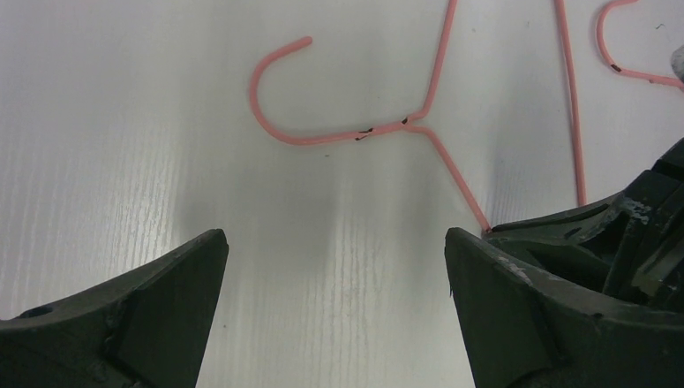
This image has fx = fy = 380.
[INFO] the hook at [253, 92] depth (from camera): 20 centimetres
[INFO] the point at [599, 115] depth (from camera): 27 centimetres
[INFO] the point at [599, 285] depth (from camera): 17 centimetres
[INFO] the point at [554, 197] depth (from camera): 26 centimetres
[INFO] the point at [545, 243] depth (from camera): 19 centimetres
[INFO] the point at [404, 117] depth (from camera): 23 centimetres
